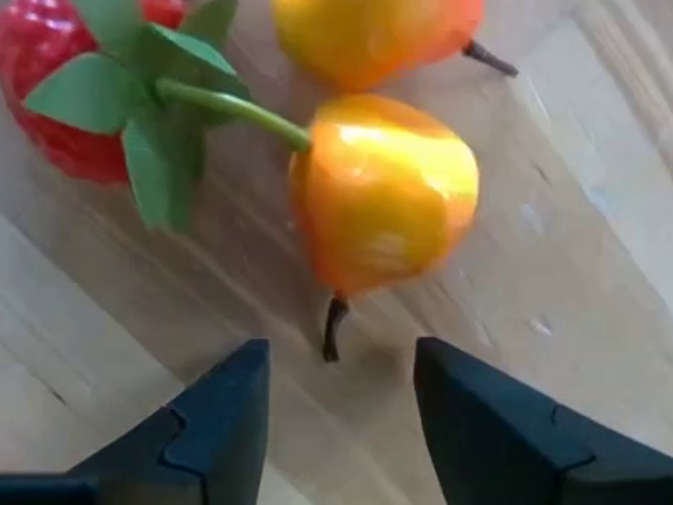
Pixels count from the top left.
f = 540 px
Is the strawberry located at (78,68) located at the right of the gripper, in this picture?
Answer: no
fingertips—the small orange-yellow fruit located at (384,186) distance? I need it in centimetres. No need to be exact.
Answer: Measured from the fingertips, the small orange-yellow fruit located at (384,186) is 4 cm away.
